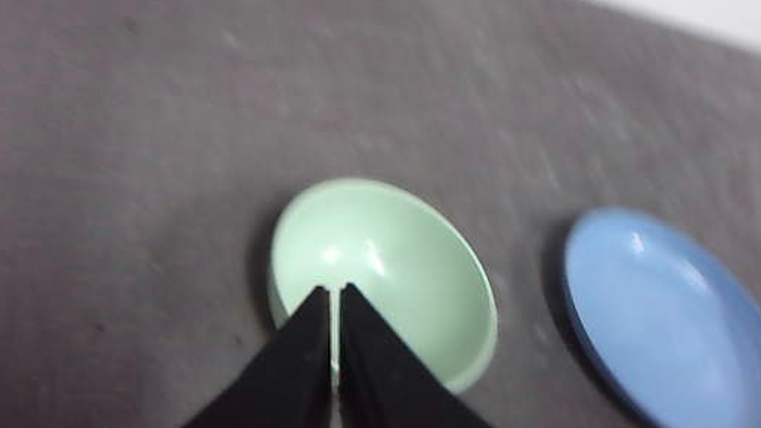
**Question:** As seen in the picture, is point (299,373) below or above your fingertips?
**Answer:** below

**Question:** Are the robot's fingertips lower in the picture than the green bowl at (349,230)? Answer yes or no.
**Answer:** yes

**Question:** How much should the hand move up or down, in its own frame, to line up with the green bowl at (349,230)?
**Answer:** down 12.7 cm

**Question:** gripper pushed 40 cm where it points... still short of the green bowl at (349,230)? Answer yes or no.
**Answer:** no

